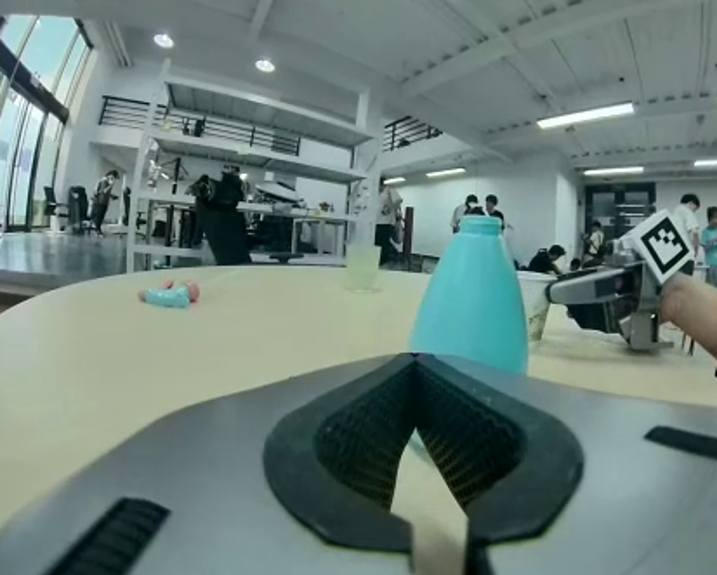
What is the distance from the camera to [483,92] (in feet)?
8.332

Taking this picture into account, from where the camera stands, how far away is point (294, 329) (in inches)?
13.56

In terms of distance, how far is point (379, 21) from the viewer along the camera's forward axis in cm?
167.3

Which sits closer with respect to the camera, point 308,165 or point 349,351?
point 349,351

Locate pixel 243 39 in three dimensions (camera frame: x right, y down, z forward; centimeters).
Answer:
(-127.7, -233.5, 182.8)

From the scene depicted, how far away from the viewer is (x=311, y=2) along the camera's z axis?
1.501 meters

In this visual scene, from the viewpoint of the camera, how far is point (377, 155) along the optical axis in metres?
2.451

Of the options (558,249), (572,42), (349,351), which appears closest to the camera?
(349,351)

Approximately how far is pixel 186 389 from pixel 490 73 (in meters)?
3.539

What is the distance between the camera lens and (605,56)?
1196 mm

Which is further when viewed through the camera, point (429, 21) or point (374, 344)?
point (429, 21)

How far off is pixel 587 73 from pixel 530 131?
1.605 meters

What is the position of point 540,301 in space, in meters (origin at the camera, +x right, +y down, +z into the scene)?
(0.221, 0.026, 0.278)

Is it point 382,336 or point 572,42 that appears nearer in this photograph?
point 382,336

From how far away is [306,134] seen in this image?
2.442 metres

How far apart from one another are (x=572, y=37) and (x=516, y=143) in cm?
278.5

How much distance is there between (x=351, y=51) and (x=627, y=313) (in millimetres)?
3312

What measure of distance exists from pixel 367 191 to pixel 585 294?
8.144 ft

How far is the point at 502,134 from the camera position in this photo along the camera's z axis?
348.2 centimetres

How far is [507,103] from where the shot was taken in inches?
103.27

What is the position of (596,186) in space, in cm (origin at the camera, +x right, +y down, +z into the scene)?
(507.0, -195.8, 390.8)

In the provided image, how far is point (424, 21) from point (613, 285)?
9.064 ft

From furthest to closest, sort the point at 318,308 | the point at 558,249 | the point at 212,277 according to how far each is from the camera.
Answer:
the point at 558,249
the point at 212,277
the point at 318,308
